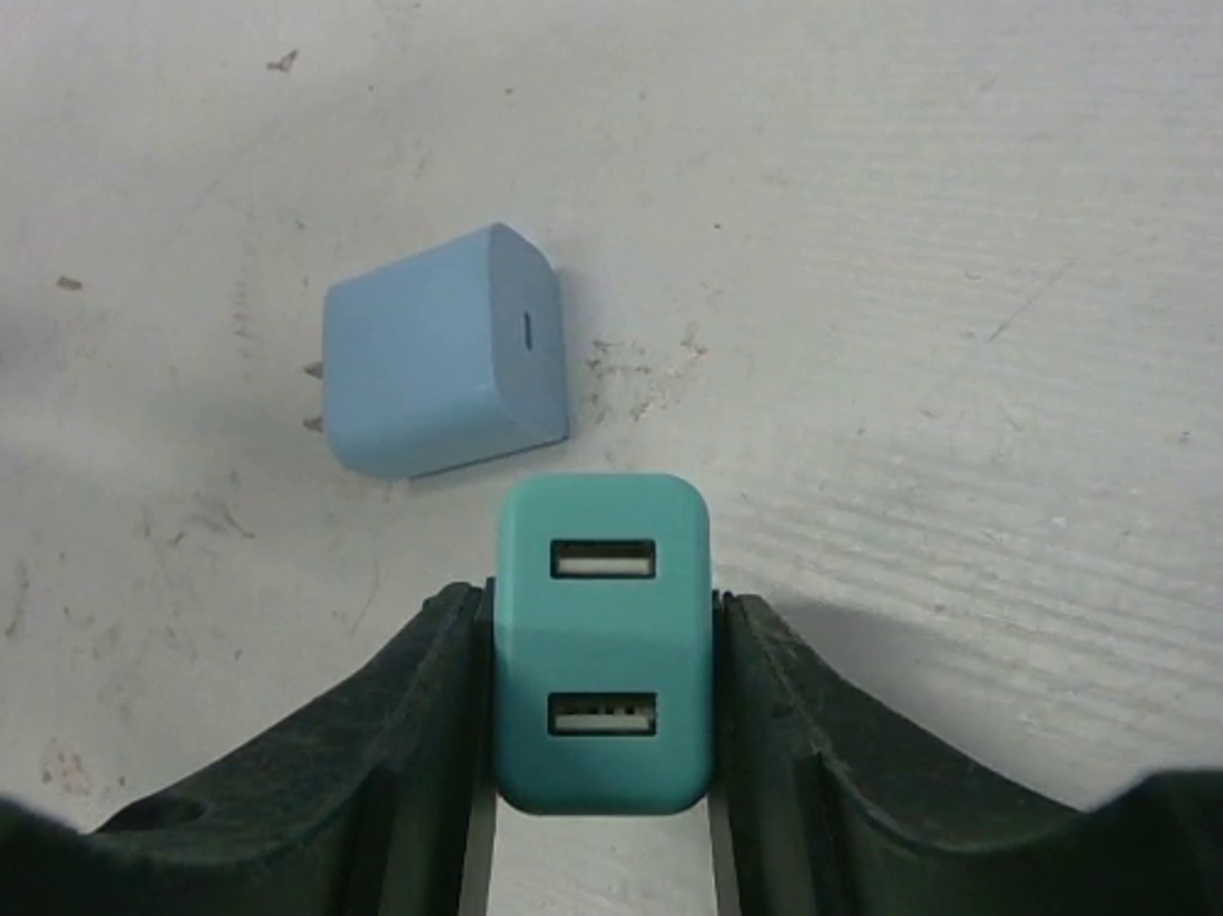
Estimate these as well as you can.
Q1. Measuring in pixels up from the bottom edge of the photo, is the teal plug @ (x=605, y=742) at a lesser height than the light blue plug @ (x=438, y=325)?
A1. yes

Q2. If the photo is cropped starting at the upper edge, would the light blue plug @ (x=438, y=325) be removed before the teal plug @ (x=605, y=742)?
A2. yes

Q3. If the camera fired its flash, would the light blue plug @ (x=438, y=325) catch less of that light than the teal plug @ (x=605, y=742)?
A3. yes

